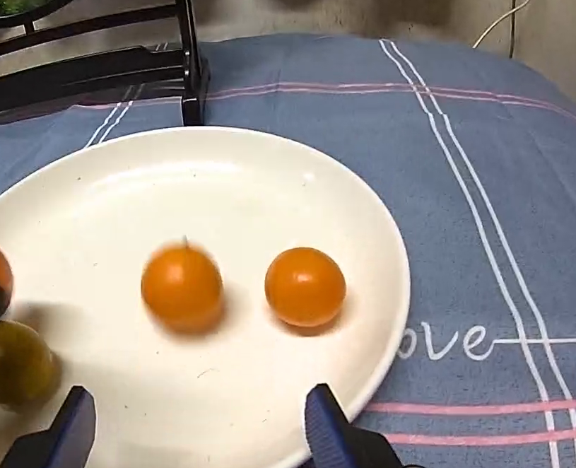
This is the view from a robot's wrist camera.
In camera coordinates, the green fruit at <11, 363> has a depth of 14 centimetres.
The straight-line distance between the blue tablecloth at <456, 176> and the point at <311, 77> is 20 centimetres.
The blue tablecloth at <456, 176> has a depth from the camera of 29 centimetres.
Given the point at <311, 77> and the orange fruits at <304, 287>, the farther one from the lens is the point at <311, 77>.
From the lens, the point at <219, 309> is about 19 centimetres away.
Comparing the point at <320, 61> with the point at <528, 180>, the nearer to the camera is the point at <528, 180>.
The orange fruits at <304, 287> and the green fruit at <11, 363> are 13 centimetres apart.
